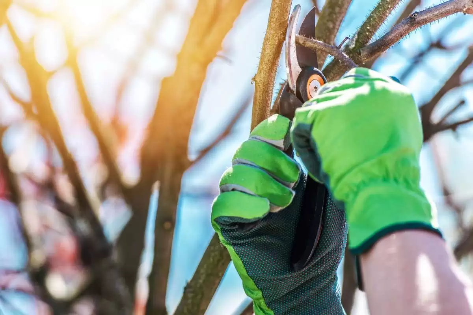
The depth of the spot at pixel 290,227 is 17.0 in.
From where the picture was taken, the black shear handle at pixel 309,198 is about 16.8 in away.
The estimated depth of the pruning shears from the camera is 16.4 in.
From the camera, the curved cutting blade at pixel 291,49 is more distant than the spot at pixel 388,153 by 4.0 in.
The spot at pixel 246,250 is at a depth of 16.4 in.
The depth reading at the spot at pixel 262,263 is 16.5 in.
